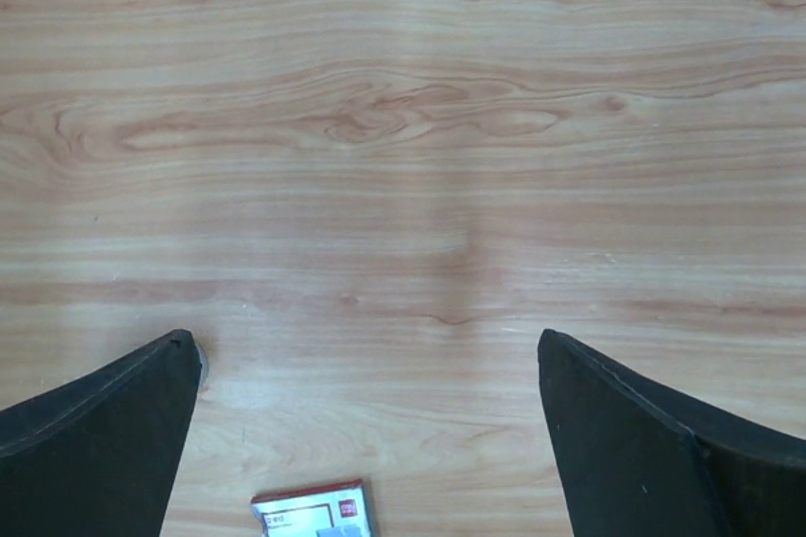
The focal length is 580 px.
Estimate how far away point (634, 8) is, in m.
0.313
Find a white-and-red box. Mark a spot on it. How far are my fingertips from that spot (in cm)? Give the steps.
Where the fingertips would meet: pixel (344, 347), depth ≈ 14.9 cm
White-and-red box: pixel (316, 517), depth ≈ 33.5 cm
Forward = object depth - fingertip depth = 33.5 - 14.9 = 18.6 cm
Right of the fingertips ≈ -2.4 cm
Down from the fingertips ≈ 12.1 cm
Distance = √(forward² + right² + down²) = √(18.6² + (-2.4)² + 12.1²) = 22.3 cm
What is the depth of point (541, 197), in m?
0.323
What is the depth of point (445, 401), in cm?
33.5
